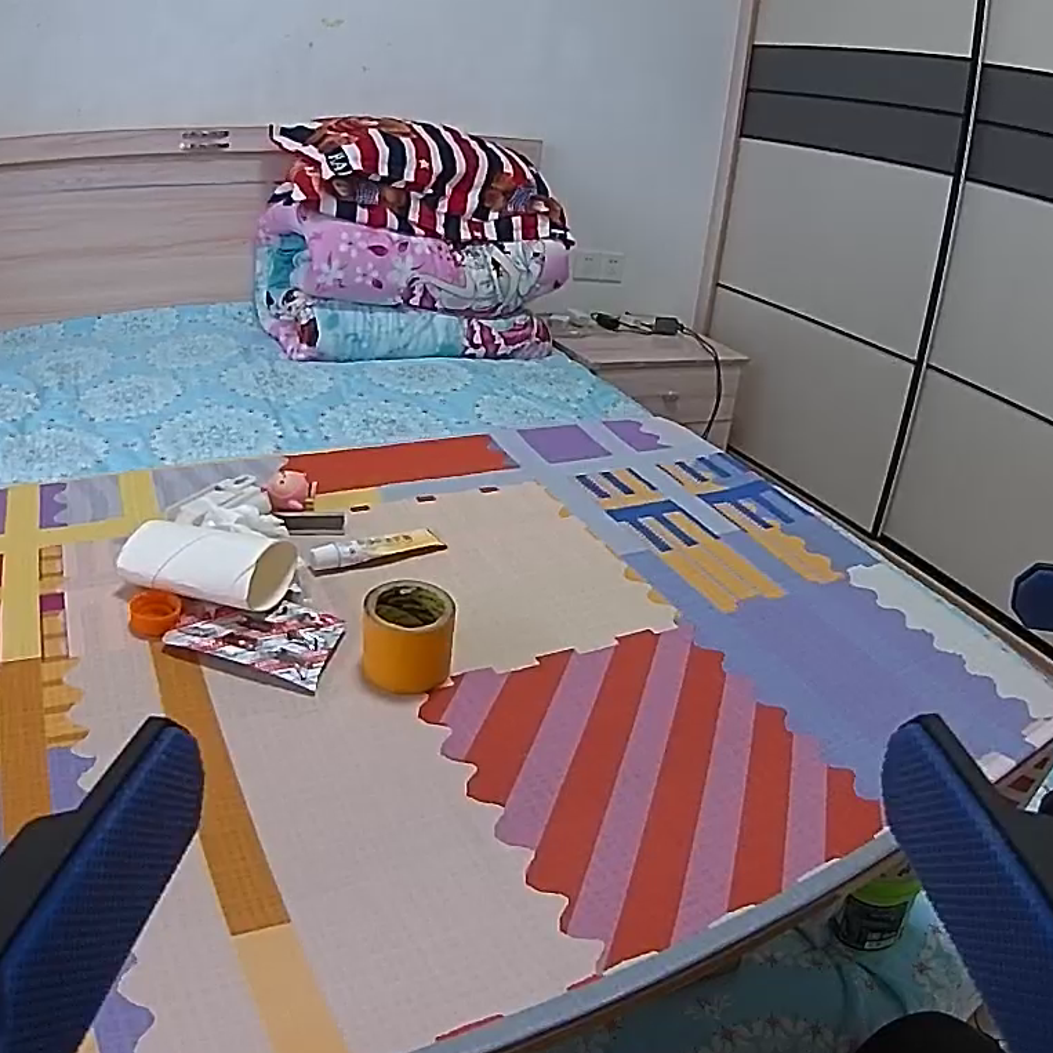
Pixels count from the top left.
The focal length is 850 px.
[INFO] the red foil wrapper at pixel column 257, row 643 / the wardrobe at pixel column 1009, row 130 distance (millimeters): 1962
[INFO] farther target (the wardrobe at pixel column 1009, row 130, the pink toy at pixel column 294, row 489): wardrobe
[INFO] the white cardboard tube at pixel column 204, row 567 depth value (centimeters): 43.6
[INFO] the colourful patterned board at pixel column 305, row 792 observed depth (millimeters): 352
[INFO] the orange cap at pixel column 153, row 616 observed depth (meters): 0.436
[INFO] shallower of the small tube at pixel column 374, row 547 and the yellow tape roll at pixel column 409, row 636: yellow tape roll
